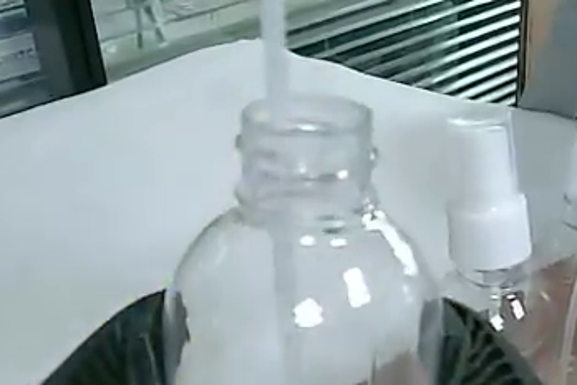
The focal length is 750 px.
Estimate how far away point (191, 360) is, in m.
0.12
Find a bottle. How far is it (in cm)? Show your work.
Position in the image: (302, 309)
Endpoints: (166, 354), (438, 354)
Apparent size = 438 - 166 = 272 px
True size ≈ 4.6 cm
Depth = focal length * true size / apparent size = 750 * 4.6 / 272 = 12.7 cm
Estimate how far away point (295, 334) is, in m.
0.12
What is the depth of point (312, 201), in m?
0.11
